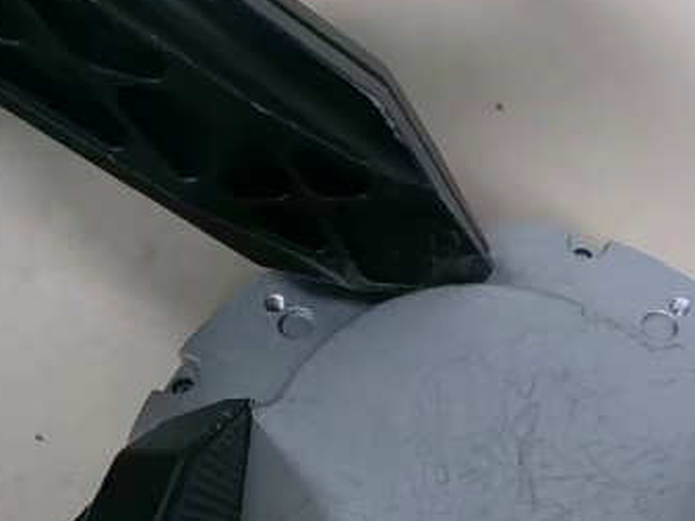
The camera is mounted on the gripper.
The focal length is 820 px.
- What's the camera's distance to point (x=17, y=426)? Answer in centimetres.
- 13.3 cm or so.
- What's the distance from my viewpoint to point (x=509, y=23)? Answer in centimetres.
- 18.7 cm from the camera.
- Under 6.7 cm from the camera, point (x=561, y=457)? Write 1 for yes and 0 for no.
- 0
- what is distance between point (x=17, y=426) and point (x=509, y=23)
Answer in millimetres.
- About 132 mm.
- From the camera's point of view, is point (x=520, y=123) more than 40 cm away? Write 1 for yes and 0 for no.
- 0
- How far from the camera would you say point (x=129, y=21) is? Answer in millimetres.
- 88 mm or so.
